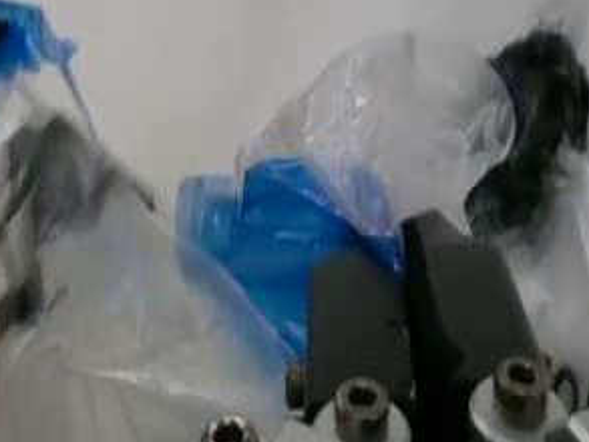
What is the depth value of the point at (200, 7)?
Approximately 26.1 in.
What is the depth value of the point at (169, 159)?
Approximately 25.9 in.
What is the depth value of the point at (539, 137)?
Approximately 16.2 in.
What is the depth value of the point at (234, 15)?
Approximately 25.0 in.
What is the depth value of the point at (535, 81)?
Approximately 16.7 in.
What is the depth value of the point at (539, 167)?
Approximately 16.1 in.
